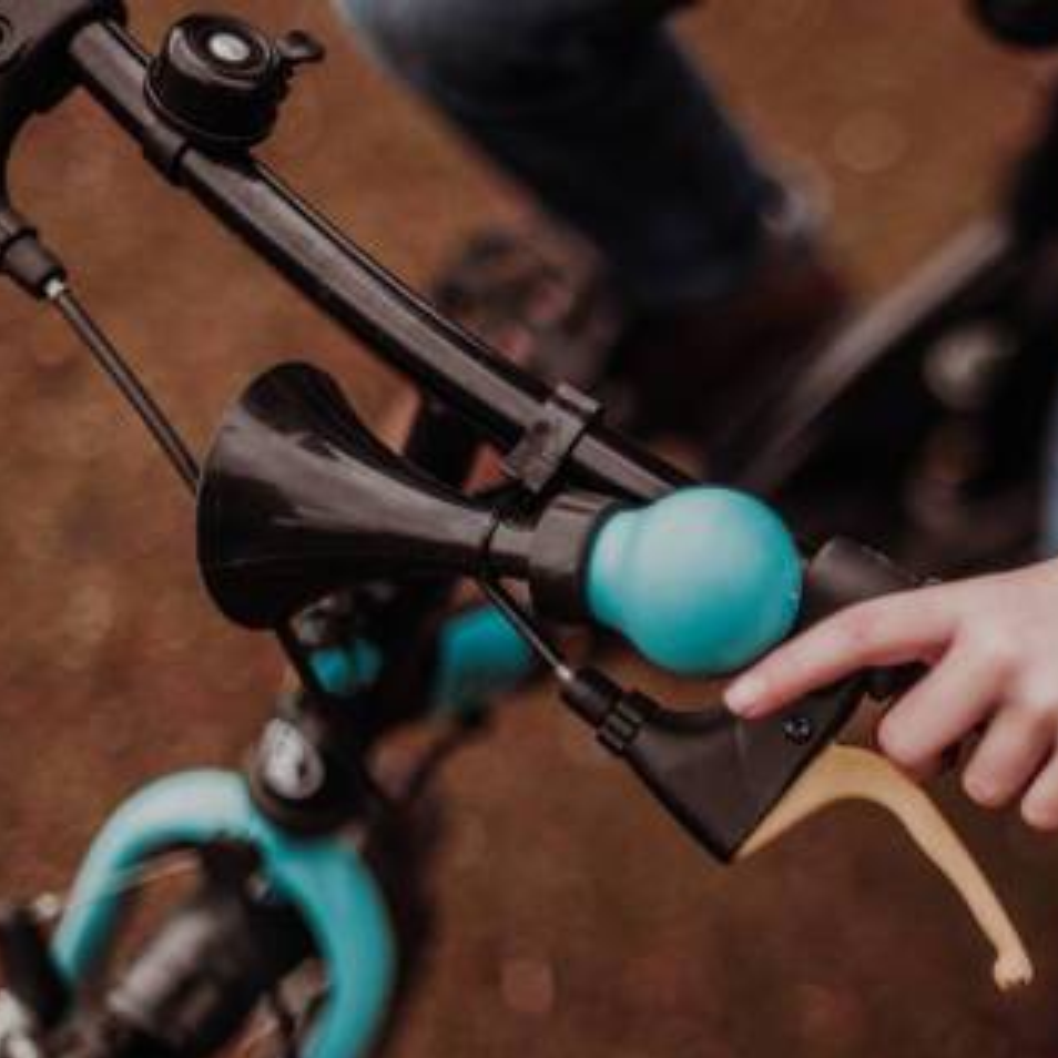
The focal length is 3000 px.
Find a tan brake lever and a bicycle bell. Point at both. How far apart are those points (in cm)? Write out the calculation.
Tan brake lever: pixel (923, 830), depth ~ 74.0 cm
Bicycle bell: pixel (224, 78), depth ~ 72.7 cm
Difference across the image ~ 25.0 cm
Depth difference = 74.0 - 72.7 = 1.3 cm
Distance = sqrt(difference across the image**2 + depth difference**2) = sqrt(25.0**2 + 1.3**2) = 25.0 cm
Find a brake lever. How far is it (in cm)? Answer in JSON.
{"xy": [800, 760], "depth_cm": 73.5}
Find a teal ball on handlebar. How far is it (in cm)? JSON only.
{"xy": [697, 580], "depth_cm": 68.2}
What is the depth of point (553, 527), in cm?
70.1
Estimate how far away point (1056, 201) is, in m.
1.108
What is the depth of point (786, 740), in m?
0.733
